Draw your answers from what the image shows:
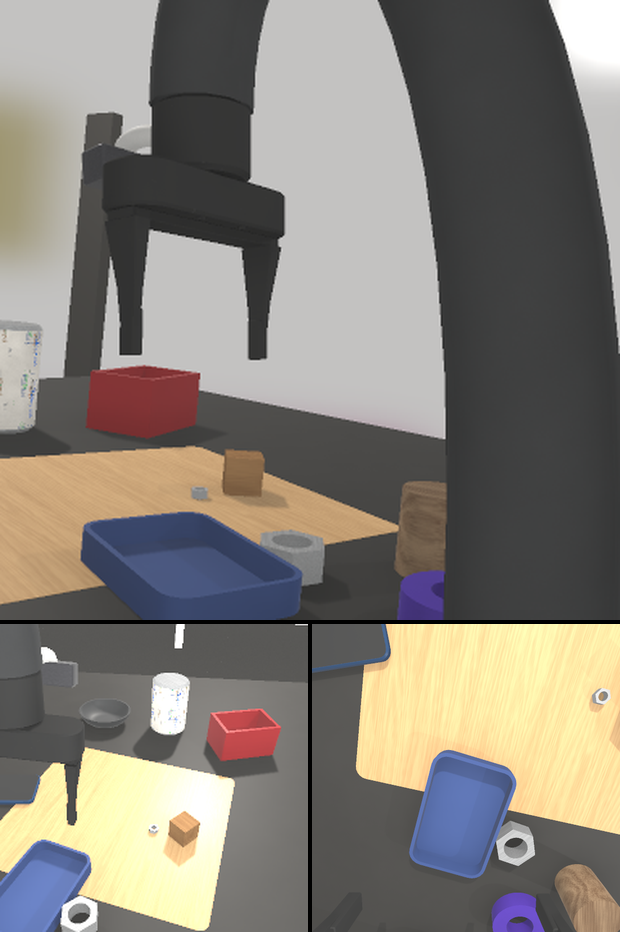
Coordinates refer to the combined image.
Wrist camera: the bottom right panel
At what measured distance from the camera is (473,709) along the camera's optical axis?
0.215m

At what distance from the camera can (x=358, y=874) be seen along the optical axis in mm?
274

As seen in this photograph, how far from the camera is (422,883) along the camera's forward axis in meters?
0.274

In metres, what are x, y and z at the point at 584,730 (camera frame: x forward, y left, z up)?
(0.216, -0.117, 0.047)

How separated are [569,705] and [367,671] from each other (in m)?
0.196

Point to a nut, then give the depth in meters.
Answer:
(518, 851), 0.245 meters

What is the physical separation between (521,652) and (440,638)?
0.243 ft

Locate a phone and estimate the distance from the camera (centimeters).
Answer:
(320, 647), 19.9 centimeters

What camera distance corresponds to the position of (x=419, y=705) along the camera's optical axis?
0.711ft

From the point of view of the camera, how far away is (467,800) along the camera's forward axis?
238mm

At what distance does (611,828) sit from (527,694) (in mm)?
173

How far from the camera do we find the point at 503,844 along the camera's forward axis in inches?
9.10

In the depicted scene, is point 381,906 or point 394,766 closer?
point 394,766

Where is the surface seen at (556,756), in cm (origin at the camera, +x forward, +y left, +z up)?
(22.4, -9.2, 2.2)

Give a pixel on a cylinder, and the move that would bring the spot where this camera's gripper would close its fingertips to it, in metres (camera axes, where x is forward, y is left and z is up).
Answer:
(587, 900), offset (0.090, -0.126, -0.050)

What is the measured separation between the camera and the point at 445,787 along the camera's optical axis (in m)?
0.235

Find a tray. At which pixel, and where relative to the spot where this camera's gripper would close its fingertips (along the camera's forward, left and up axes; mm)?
[461,813], offset (123, -5, 28)

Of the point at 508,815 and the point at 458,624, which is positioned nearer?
the point at 458,624

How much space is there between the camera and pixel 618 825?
9.52 inches

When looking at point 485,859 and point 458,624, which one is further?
point 485,859

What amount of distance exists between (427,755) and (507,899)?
0.643ft
